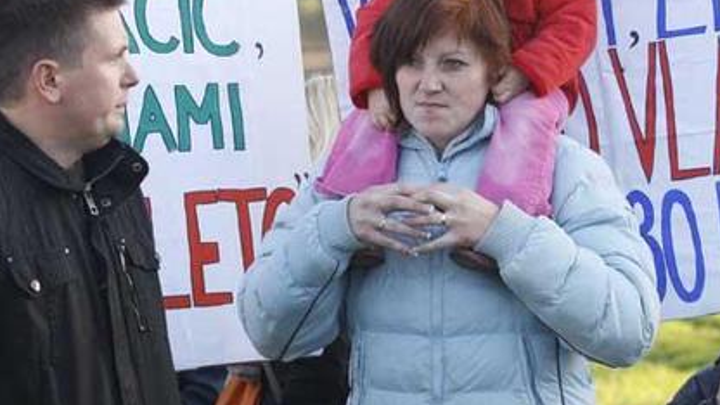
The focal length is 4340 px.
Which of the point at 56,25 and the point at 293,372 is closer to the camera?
the point at 56,25

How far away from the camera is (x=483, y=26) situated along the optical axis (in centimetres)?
789

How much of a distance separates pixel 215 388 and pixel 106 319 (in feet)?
11.1

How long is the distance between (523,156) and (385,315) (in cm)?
39

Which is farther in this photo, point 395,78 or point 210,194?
point 210,194

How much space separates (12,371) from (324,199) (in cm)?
103

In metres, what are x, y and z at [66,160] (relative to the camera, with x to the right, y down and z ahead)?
(-0.52, -0.07, 7.66)

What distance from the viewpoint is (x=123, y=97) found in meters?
7.78

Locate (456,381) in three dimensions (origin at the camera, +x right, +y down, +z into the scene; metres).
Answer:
(0.17, 0.32, 7.72)

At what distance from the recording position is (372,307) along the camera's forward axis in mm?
7963

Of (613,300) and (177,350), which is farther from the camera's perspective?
(177,350)

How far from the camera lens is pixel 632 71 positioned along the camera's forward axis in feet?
31.4

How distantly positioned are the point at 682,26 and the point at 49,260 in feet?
8.52

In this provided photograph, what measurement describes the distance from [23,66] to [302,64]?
101 inches

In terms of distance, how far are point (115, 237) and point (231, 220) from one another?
219cm

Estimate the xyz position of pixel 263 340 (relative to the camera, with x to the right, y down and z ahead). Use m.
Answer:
(-0.18, 0.26, 8.16)

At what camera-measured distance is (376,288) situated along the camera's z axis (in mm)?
7970

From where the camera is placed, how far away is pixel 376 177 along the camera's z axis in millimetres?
8040

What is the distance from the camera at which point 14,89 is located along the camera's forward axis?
7584 mm

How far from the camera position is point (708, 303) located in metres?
9.47

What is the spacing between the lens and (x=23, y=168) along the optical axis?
24.6ft
